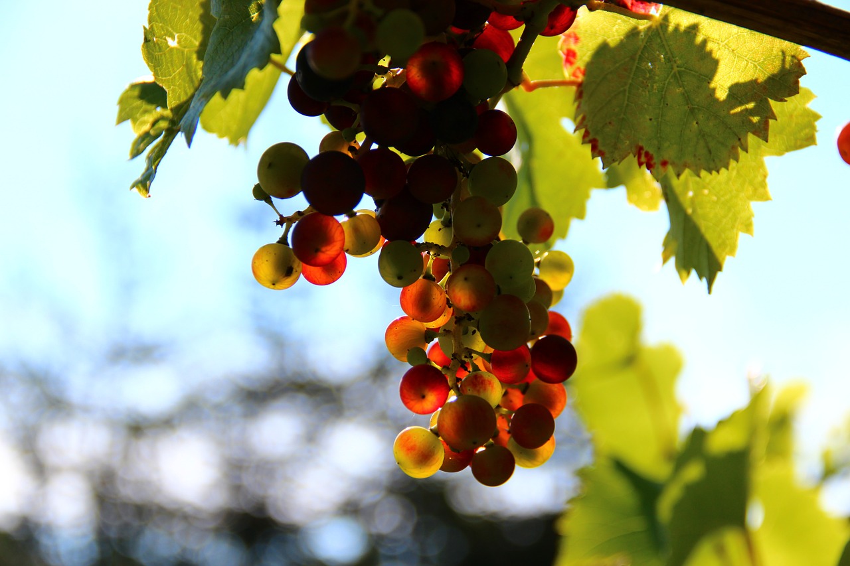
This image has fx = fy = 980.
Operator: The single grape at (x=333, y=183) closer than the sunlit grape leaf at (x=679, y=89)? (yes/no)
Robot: Yes
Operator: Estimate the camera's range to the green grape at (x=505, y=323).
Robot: 23.3 centimetres
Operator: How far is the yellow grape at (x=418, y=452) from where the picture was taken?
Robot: 24.3 centimetres
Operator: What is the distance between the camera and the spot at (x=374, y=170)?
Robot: 22.4 centimetres
